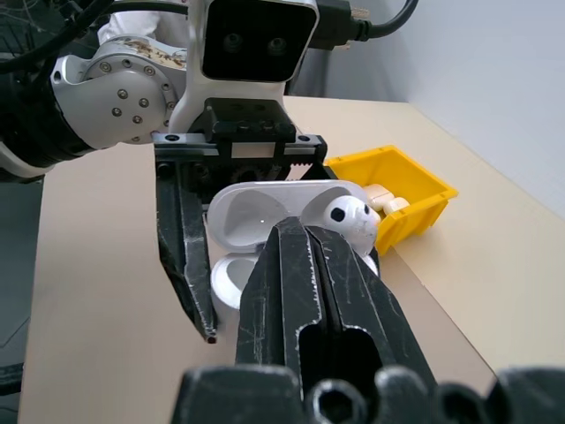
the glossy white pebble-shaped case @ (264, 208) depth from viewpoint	11.3cm.
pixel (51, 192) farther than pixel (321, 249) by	30.9cm.
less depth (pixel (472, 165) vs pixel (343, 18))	Pixel (343, 18).
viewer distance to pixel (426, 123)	81.7cm.
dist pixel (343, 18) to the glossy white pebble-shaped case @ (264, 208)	9.4cm.
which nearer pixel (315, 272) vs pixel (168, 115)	Pixel (315, 272).
